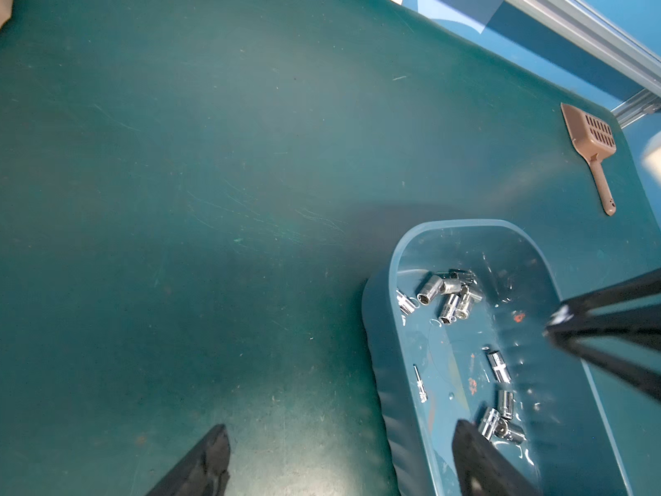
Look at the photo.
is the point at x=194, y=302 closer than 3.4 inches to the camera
No
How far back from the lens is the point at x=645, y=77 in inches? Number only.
18.6
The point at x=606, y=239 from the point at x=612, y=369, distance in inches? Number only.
14.4
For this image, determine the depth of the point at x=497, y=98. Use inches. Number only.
15.2
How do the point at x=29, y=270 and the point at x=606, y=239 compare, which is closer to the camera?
point at x=29, y=270
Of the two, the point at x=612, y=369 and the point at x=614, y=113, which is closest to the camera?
point at x=612, y=369
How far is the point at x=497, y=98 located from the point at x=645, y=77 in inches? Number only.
13.4
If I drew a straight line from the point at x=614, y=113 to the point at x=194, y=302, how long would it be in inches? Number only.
33.3
